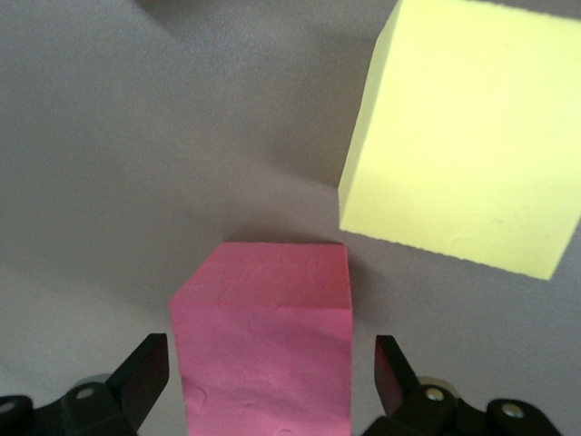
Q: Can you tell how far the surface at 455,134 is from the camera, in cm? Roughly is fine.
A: around 9cm
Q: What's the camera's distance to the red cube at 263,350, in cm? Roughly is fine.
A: around 11cm
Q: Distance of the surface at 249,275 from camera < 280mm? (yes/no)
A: yes
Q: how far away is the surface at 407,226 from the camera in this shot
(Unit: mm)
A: around 96mm
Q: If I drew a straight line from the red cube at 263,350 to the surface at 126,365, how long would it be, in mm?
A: around 50mm
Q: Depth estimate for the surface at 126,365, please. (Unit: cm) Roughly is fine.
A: around 12cm
